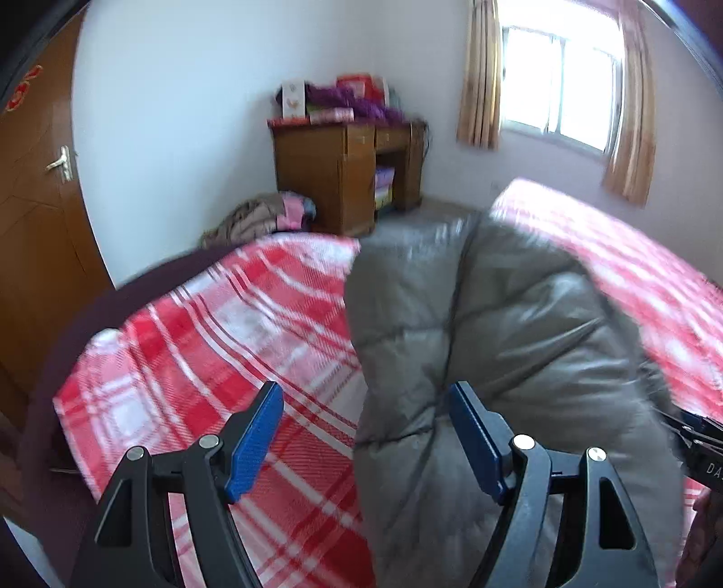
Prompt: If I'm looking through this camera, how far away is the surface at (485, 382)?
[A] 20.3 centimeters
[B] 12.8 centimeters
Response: [B]

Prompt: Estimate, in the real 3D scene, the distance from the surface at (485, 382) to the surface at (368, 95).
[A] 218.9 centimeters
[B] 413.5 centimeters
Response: [A]

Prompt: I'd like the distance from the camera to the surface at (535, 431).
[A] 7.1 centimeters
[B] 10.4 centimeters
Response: [B]

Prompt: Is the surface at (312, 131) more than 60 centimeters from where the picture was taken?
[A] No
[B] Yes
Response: [B]

